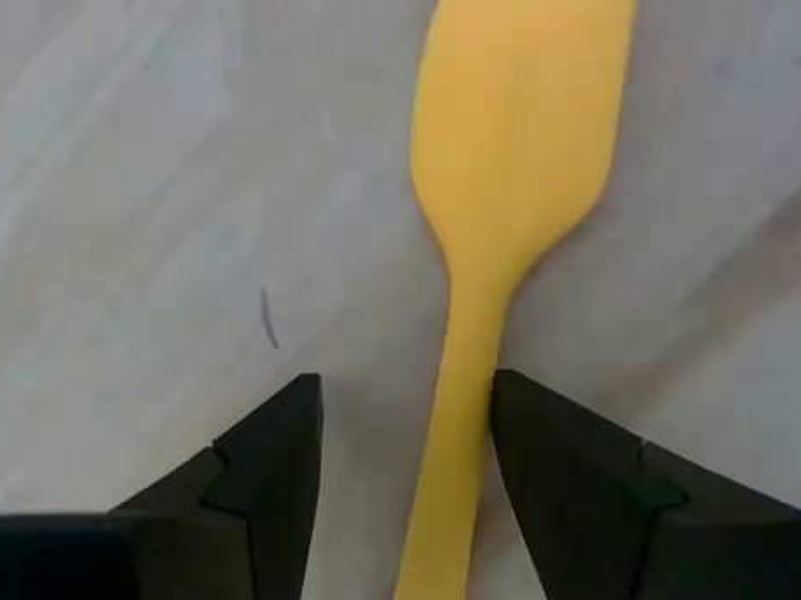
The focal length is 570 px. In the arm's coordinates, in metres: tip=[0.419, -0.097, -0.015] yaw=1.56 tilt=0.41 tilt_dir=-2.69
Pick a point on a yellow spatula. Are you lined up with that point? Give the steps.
Yellow spatula: pixel (519, 129)
Spot straight below the gripper: (400, 390)
Error right in the picture ~ 0.021 m
Error up in the picture ~ 0.046 m
Picture right, in the arm's axes = (cos(yaw), sin(yaw)) = (cos(1.56), sin(1.56)) = (0.011, 1.000)
Picture up, in the arm's axes = (-sin(yaw), cos(yaw)) = (-1.000, 0.011)
Move = error right * picture right + error up * picture up = 0.021 * (0.011, 1.000) + 0.046 * (-1.000, 0.011) = (-0.046, 0.022) m
New position = tip + move = (0.419, -0.097) + (-0.046, 0.022) = (0.373, -0.075) m
Distance to move = sqrt((-0.046)**2 + 0.022**2) = 0.051 m
Lined up (within 0.02 m)? 0.051 >= 0.02, so no
